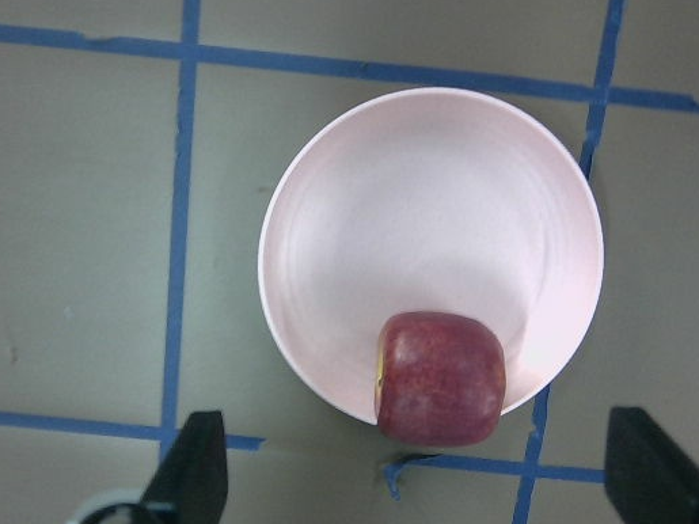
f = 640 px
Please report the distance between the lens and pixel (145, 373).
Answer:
16.1 inches
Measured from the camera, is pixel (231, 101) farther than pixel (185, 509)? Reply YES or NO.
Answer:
YES
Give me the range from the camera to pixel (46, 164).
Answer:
15.1 inches
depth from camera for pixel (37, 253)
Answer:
15.6 inches
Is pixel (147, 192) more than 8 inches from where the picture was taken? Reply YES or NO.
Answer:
YES
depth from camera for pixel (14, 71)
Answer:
14.7 inches
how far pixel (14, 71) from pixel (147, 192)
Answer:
3.9 inches
